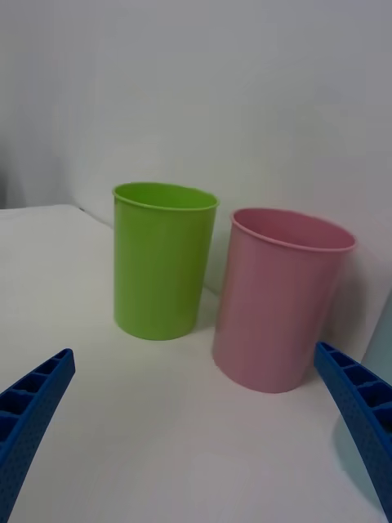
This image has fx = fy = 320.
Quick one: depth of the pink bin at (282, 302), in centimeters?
It's roughly 38.6 cm from the lens.
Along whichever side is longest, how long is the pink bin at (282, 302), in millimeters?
That's around 265 mm.
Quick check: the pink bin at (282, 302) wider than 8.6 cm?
yes
